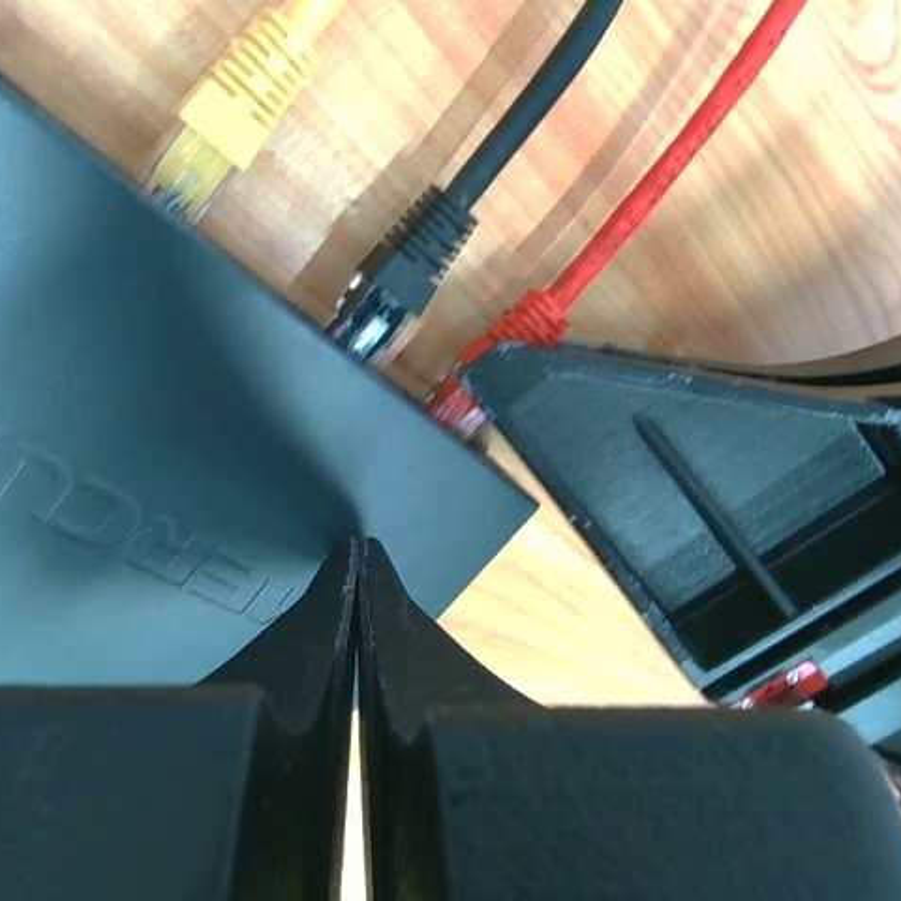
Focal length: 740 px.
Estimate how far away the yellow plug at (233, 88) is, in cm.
11.7
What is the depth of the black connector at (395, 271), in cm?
13.6
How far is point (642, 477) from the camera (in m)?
0.146
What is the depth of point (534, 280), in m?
0.164
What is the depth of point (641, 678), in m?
0.250
